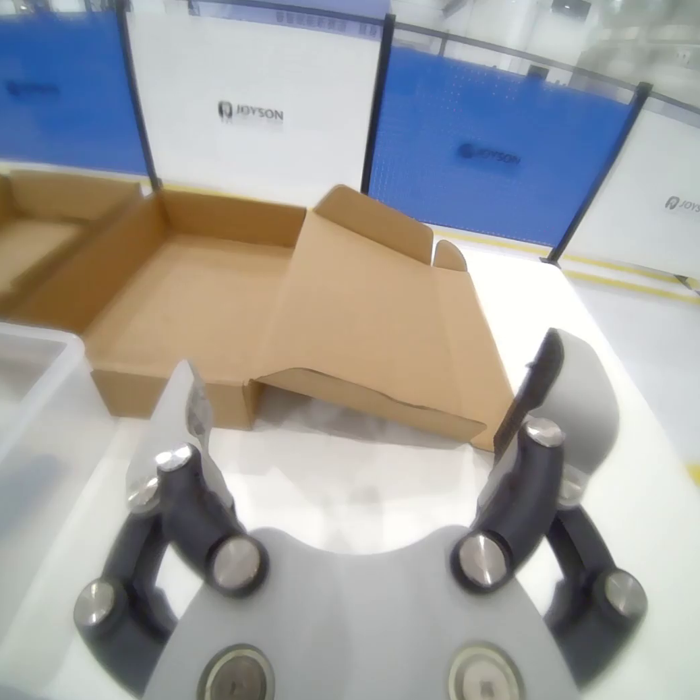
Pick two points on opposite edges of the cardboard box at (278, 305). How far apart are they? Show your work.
Real size ≈ 49.3 cm
Edge pixels: (41, 286), (486, 323)
Apparent size = √((486 − 41)² + (323 − 286)²) = 447 px
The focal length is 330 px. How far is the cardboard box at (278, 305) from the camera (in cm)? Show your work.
Distance from the camera = focal length × real size / apparent size = 330 × 49.3 / 447 = 36.4 cm
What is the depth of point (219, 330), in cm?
36.4
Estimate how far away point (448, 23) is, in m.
1.63
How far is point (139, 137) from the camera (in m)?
2.09
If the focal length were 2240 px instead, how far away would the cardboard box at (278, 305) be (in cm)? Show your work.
Distance from the camera = focal length × real size / apparent size = 2240 × 49.3 / 447 = 247.1 cm
